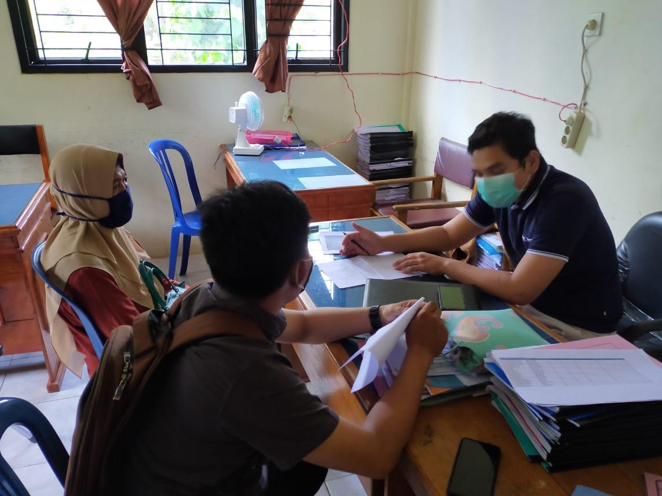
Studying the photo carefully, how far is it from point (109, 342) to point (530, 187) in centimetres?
122

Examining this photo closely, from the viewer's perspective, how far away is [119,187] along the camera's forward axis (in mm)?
1561

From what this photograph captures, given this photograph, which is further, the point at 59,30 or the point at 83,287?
the point at 59,30

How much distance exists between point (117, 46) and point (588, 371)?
10.7ft

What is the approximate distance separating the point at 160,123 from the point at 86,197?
1.93 meters

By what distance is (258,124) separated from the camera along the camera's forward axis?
122 inches

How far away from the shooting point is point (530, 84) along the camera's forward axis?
241 cm

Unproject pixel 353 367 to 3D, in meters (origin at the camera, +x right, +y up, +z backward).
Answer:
(0.05, -0.26, -1.01)

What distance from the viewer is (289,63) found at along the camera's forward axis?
3.36 m

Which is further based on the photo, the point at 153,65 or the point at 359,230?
the point at 153,65

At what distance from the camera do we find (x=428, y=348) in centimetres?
93

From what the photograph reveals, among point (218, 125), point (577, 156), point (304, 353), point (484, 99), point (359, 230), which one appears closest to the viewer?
point (304, 353)

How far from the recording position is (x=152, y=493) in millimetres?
777

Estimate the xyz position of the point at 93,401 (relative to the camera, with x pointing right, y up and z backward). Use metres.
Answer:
(-0.37, -0.24, -0.75)

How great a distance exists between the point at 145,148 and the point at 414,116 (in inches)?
77.9

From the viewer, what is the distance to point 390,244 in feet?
5.23

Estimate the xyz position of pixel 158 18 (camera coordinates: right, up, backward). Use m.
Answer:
(-1.11, 1.48, -3.07)

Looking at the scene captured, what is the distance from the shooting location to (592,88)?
2.06 metres

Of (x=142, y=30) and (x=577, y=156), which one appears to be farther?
(x=142, y=30)

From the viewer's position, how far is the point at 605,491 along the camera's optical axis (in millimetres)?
738

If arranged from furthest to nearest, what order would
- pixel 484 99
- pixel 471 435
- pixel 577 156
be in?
pixel 484 99 → pixel 577 156 → pixel 471 435

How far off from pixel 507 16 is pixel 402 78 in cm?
115

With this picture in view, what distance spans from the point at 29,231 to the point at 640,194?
2598 mm
